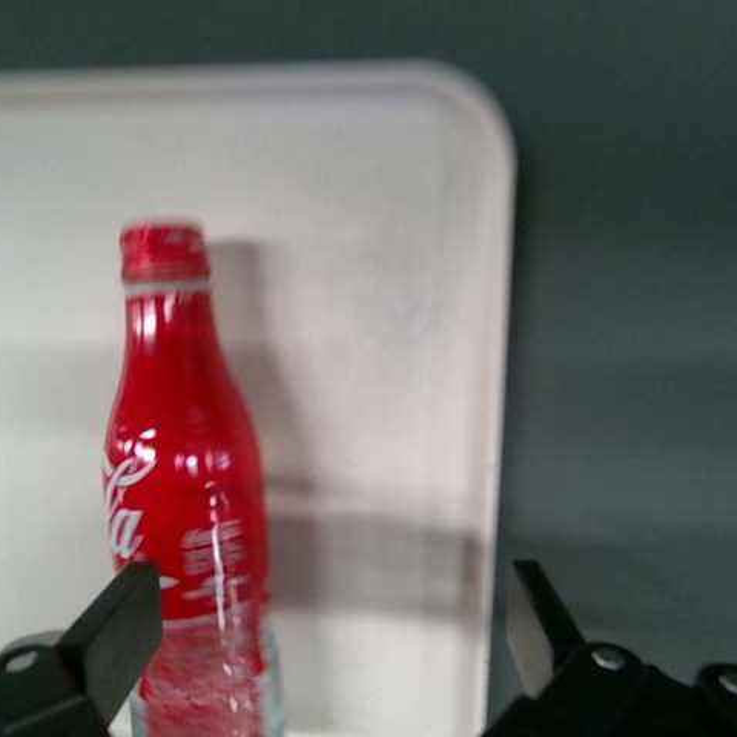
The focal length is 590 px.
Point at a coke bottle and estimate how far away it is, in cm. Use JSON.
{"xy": [186, 492], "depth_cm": 18.4}
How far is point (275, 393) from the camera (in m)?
0.236
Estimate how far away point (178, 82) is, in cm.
22.9
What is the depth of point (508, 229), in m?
0.219
